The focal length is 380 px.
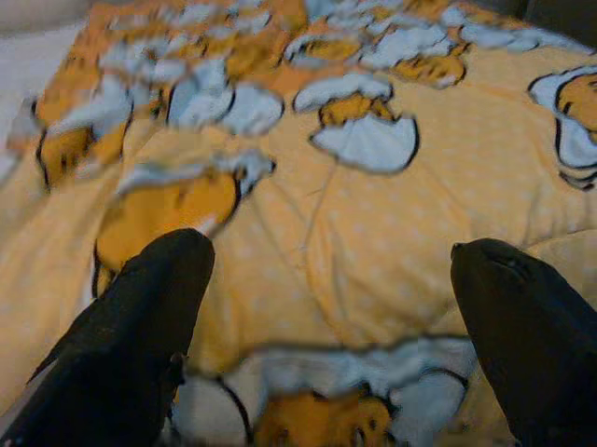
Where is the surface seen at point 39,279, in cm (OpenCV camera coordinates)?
(-22.1, 4.5, 32.4)

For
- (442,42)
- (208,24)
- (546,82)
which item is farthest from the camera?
(208,24)

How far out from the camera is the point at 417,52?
0.630 metres

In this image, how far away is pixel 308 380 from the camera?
1.032ft

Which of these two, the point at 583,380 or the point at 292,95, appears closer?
the point at 583,380

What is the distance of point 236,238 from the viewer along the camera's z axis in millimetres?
312

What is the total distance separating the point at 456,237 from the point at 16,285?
37.4cm

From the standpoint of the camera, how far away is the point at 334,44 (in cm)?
72.2

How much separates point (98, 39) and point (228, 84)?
539 millimetres

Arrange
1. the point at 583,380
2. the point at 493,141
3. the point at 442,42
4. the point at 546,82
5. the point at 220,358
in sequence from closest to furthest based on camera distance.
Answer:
the point at 583,380, the point at 220,358, the point at 493,141, the point at 546,82, the point at 442,42

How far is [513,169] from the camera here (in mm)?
382

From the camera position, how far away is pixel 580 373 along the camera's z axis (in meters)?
0.061

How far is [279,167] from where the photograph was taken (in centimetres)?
40.3

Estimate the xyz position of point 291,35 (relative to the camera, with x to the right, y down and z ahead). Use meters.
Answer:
(-0.020, -0.386, 0.776)

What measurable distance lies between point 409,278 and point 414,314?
0.090 ft

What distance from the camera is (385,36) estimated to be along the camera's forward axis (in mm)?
718

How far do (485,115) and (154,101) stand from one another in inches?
16.95

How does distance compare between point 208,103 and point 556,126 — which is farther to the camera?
point 208,103

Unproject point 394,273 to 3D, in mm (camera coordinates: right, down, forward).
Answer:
(74, 38, 308)

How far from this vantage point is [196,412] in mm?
308

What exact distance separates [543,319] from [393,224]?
0.275 m

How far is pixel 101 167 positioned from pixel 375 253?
311 millimetres
